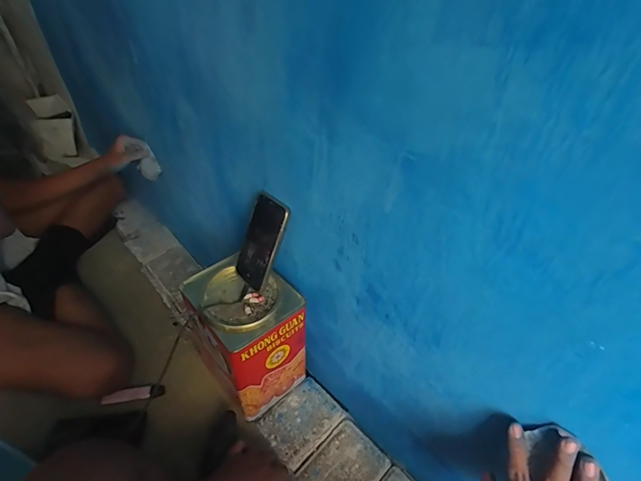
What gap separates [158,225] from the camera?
1.117 metres

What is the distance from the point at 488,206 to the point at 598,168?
8.2cm

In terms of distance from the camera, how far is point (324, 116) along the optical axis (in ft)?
1.337

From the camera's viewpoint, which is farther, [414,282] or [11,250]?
[11,250]

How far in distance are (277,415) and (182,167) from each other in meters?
0.582

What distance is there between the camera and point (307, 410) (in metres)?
0.704

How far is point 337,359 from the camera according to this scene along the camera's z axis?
2.139 feet

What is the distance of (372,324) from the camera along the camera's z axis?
522 millimetres

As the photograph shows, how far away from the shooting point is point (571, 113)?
0.779 ft

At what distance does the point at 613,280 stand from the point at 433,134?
0.550 ft

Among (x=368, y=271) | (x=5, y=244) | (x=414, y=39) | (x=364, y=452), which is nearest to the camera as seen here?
(x=414, y=39)

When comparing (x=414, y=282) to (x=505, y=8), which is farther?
(x=414, y=282)

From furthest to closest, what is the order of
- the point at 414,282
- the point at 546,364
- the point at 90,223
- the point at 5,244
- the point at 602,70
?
1. the point at 90,223
2. the point at 5,244
3. the point at 414,282
4. the point at 546,364
5. the point at 602,70

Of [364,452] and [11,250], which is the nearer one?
[364,452]

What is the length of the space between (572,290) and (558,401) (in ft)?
0.396

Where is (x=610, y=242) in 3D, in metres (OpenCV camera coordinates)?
(0.194, 0.001, 0.255)

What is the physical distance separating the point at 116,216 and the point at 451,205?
1.068m

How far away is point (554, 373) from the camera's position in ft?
1.082

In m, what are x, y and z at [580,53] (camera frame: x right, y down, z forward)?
(0.151, -0.109, 0.221)

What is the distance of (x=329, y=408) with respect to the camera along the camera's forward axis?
70.4 cm

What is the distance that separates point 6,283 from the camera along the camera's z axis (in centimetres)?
77.9

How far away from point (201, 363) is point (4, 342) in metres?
0.340

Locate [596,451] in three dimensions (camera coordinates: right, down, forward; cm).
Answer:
(24.2, 18.5, 33.3)
